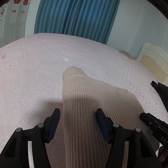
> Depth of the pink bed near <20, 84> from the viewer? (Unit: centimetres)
17.2 centimeters
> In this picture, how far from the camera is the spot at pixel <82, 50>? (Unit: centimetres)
54.9 centimeters
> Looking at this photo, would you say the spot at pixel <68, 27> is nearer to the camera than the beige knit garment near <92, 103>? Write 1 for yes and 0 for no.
0
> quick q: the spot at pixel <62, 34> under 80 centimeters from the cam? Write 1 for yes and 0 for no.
0
